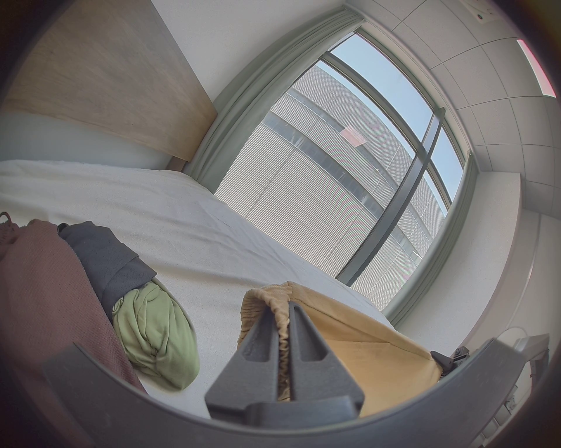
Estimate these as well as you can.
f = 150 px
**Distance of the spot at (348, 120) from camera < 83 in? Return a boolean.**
True

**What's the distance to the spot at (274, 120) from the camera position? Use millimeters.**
1035 mm.

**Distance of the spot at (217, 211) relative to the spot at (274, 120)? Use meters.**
About 0.84 m apart.

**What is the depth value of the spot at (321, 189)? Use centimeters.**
About 119 cm from the camera.

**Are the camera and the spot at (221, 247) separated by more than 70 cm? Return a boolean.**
False

